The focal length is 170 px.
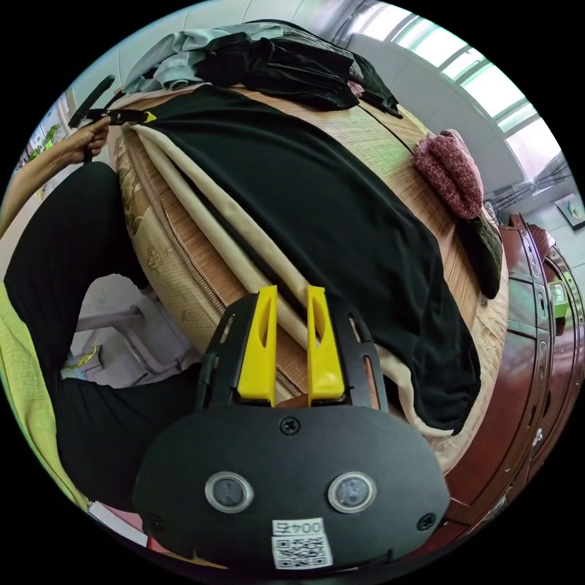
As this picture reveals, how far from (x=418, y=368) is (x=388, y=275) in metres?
0.18

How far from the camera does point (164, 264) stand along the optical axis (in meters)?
0.20

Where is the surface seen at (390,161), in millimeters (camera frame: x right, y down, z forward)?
(295, -411, 368)

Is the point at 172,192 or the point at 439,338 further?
the point at 439,338

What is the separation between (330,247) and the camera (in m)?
0.24

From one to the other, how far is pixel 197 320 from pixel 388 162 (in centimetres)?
61.2

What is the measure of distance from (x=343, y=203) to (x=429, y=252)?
0.741 feet

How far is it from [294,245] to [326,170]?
18.0cm

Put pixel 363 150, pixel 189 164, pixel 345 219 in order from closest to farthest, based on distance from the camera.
1. pixel 189 164
2. pixel 345 219
3. pixel 363 150

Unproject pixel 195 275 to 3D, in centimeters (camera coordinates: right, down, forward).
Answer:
(-12.4, -2.8, 19.3)

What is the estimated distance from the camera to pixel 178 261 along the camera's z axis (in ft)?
0.63

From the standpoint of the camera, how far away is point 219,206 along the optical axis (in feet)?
0.62

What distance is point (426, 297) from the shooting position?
28.3cm

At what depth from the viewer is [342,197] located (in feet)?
0.85

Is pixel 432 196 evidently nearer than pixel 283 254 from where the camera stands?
No

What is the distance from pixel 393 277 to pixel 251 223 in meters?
0.23

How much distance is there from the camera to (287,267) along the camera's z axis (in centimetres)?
20.0

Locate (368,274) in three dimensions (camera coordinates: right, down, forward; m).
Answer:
(0.116, -0.036, 0.246)

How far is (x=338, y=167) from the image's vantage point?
265 mm

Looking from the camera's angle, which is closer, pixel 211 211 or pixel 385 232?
pixel 211 211

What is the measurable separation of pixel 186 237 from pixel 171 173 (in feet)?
0.36

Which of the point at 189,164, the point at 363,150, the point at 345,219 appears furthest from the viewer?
the point at 363,150

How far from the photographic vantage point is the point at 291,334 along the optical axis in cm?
20.0
